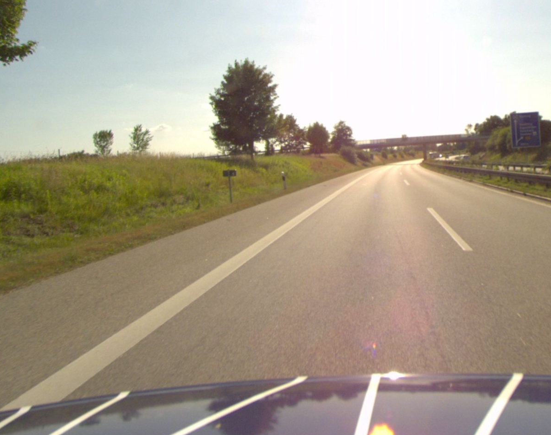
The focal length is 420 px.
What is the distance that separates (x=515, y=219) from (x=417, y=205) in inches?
171

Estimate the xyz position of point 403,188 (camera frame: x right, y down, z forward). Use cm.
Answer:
(730, -158, 2262)

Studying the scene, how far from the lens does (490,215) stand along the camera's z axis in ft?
35.6

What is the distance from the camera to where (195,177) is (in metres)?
22.7

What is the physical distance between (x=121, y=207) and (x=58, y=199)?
2132 millimetres

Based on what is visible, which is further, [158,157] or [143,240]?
[158,157]

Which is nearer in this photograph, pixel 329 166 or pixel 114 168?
pixel 114 168

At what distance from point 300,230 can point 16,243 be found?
669cm

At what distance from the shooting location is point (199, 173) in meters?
25.7

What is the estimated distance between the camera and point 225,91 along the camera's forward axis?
4110 cm

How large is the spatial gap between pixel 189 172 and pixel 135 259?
15.2 m

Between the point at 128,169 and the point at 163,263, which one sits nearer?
the point at 163,263

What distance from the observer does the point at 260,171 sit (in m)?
34.2

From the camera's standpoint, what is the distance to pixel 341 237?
904cm

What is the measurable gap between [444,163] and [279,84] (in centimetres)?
2160

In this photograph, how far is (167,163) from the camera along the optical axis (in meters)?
26.7

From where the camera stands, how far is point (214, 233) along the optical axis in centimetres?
1069

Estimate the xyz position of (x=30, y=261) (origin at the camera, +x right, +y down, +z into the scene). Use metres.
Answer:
(-4.48, 0.76, 9.64)

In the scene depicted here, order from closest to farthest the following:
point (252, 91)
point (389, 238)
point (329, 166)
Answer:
point (389, 238), point (252, 91), point (329, 166)

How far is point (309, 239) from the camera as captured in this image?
9.09m

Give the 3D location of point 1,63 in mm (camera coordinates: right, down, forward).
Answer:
(-8153, -4895, 14965)

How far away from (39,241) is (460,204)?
1223 centimetres

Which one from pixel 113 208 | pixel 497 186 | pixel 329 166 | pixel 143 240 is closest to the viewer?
pixel 143 240
